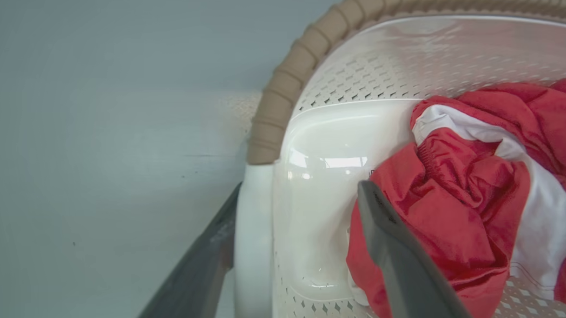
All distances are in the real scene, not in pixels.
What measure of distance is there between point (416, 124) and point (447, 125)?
22 millimetres

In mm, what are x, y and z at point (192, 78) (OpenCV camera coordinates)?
(-73, -66, 228)

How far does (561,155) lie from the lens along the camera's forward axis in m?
0.16

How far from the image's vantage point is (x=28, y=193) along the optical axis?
201mm

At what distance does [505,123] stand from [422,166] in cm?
7.0

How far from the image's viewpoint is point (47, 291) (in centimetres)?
20.1

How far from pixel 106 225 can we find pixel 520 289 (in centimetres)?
33.6

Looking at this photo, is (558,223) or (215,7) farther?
(215,7)

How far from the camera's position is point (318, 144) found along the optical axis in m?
0.20

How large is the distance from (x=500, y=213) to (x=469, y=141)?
5.7 centimetres

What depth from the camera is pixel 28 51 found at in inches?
8.18

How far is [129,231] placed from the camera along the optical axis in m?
0.21

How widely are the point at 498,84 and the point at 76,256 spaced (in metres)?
0.35

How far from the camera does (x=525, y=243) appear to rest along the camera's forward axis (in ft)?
0.55

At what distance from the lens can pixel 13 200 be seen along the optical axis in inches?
7.83

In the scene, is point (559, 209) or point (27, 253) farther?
point (27, 253)

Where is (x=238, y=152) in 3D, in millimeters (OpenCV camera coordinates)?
(-37, -5, 228)

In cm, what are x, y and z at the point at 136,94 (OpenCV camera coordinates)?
(-11.5, -5.1, 22.0)

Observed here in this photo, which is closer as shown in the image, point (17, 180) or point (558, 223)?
point (558, 223)

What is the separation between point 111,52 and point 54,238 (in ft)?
0.49

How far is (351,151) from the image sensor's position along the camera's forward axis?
0.676ft
